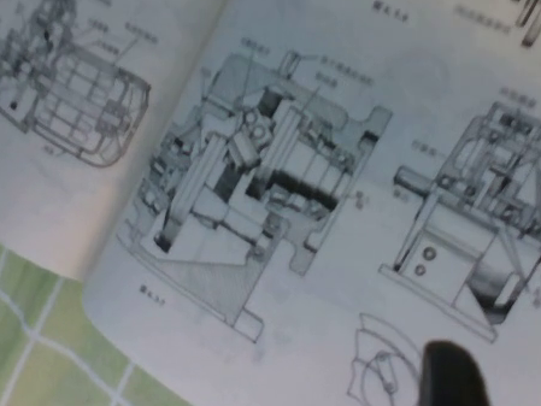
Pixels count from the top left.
[INFO] pixel of the small round drawing: (388, 380)
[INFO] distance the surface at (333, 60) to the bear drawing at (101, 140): No bear drawing in this image
